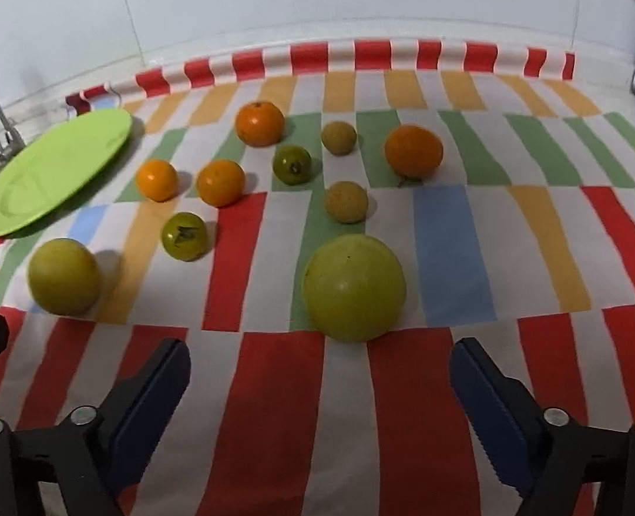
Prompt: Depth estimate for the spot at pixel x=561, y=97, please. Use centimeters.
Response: Looking through the camera, the spot at pixel x=561, y=97 is about 32.5 cm away.

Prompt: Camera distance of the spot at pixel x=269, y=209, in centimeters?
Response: Looking through the camera, the spot at pixel x=269, y=209 is about 24.2 cm away.

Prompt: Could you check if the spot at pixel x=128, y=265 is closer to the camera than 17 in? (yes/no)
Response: yes

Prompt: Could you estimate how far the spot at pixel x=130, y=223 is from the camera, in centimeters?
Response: In camera coordinates, the spot at pixel x=130, y=223 has a depth of 25.0 cm.

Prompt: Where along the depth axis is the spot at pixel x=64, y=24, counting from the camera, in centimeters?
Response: The range from the camera to the spot at pixel x=64, y=24 is 33.7 cm.

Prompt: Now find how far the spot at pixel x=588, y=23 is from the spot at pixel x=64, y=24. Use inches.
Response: Measured point to point, the spot at pixel x=64, y=24 and the spot at pixel x=588, y=23 are 28.8 in apart.

